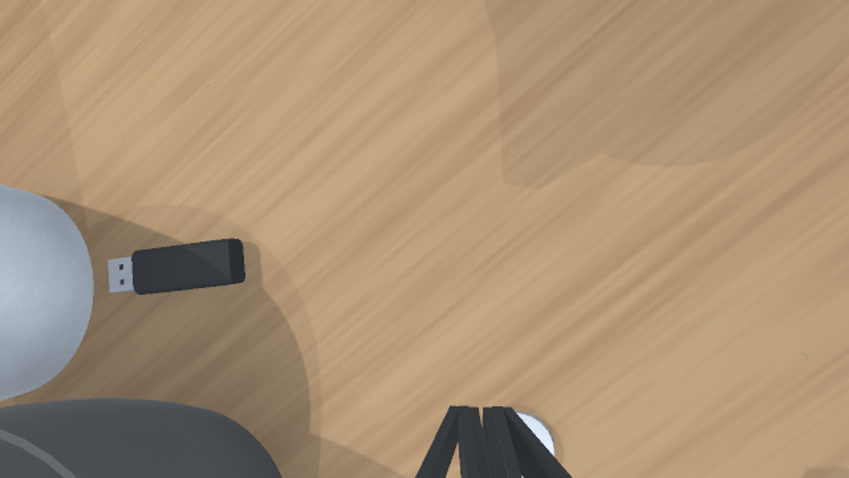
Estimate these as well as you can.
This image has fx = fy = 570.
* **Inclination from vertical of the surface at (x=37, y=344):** 4°
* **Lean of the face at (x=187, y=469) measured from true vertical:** 7°
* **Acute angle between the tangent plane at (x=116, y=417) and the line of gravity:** 7°
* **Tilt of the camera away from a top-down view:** 14°
